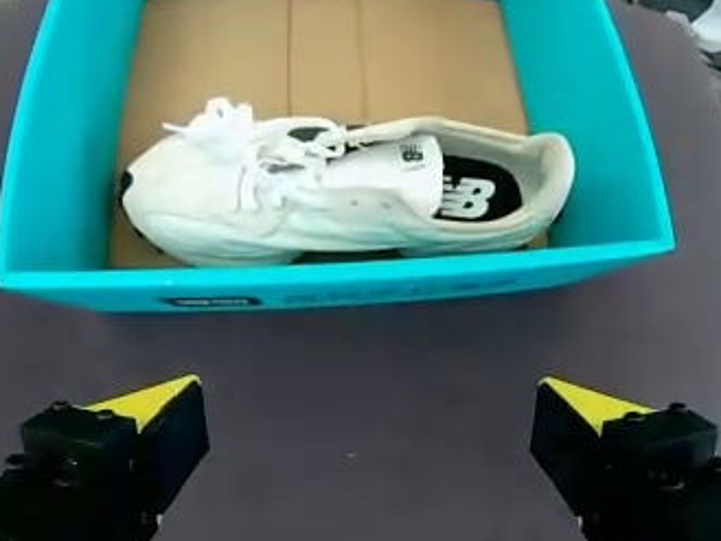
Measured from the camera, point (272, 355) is 32.7 cm away.
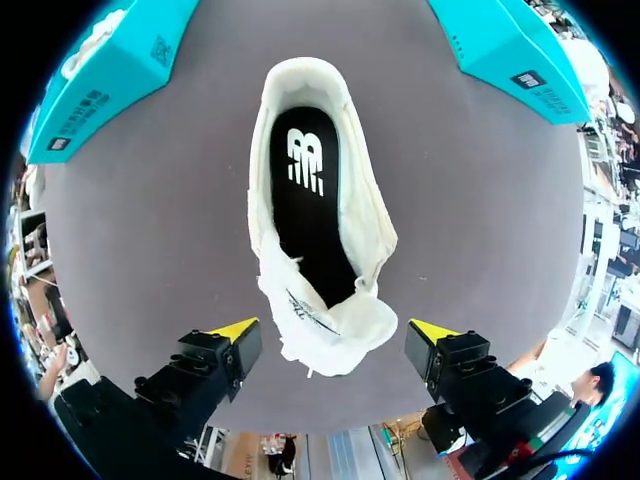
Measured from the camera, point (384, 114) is 19.7 cm away.
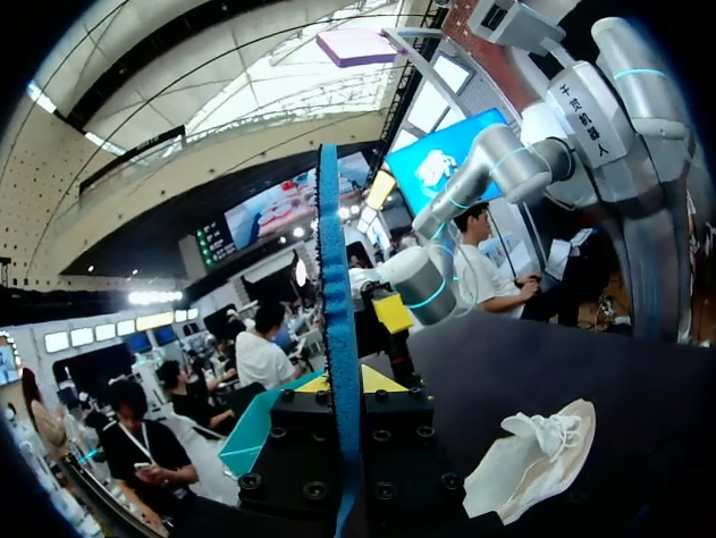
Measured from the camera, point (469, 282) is 121.8 cm away.
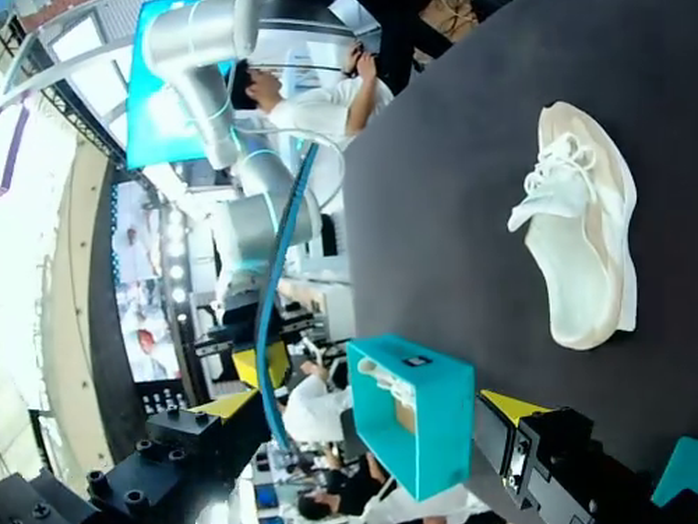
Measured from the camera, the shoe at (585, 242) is 20.9 cm away.
